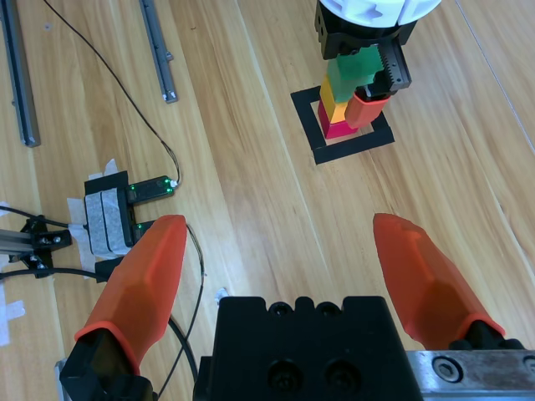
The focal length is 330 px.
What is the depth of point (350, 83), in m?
0.281
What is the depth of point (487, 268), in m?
0.369
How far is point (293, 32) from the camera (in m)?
0.441
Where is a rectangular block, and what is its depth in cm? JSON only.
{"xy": [335, 109], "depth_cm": 33.6}
